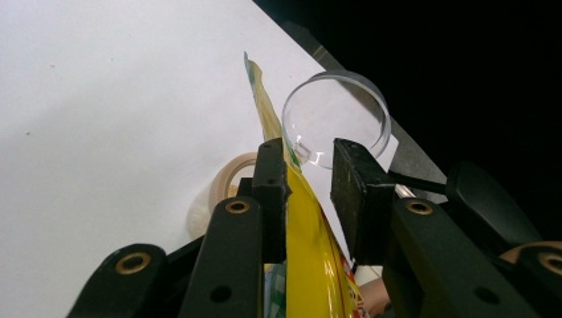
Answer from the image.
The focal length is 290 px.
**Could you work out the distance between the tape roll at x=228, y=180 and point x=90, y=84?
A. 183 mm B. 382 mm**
A. 183 mm

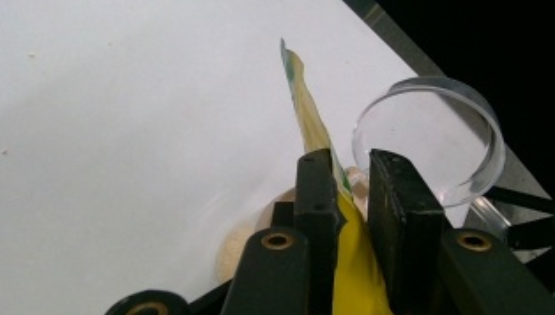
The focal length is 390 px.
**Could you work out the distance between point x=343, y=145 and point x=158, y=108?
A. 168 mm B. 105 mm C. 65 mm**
A. 168 mm

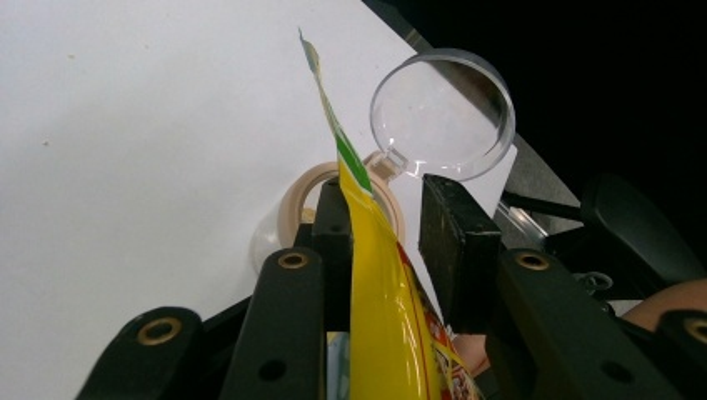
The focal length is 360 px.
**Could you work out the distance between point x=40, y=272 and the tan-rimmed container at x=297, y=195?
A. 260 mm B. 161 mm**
B. 161 mm

